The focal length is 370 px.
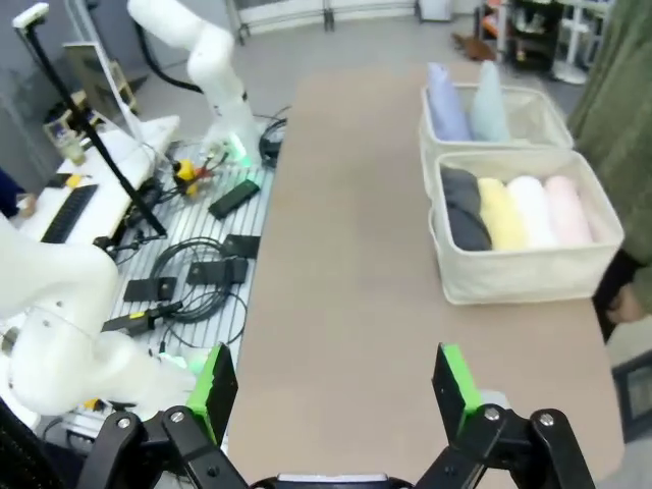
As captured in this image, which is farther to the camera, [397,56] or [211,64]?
[397,56]

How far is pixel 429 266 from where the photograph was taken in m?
0.617

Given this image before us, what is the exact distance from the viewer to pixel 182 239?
95.9 centimetres

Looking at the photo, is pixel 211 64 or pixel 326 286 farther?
pixel 211 64

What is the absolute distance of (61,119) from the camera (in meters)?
1.144

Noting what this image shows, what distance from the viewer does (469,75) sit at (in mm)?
991

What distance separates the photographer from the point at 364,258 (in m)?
0.650

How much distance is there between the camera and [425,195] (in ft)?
2.356

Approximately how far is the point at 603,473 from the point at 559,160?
0.523 m

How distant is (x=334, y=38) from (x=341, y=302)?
375.0 centimetres

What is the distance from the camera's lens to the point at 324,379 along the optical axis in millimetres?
530

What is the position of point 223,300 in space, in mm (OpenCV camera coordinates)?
(-233, 106, 812)

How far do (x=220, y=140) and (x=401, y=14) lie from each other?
386.6cm

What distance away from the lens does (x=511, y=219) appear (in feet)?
1.804

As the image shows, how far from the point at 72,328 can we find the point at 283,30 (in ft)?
15.042

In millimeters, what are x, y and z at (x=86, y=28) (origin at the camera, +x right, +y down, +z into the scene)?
(-2130, -1993, 2341)

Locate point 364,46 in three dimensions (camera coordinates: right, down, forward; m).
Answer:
(0.374, -2.048, 3.270)

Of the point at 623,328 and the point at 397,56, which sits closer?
the point at 623,328

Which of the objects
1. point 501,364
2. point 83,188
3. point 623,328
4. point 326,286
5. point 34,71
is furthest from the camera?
point 34,71

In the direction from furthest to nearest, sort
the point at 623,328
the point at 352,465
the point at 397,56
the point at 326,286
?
the point at 397,56, the point at 623,328, the point at 326,286, the point at 352,465

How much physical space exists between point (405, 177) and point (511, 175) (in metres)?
0.229

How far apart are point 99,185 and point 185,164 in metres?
0.364

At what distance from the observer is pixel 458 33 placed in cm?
326.8
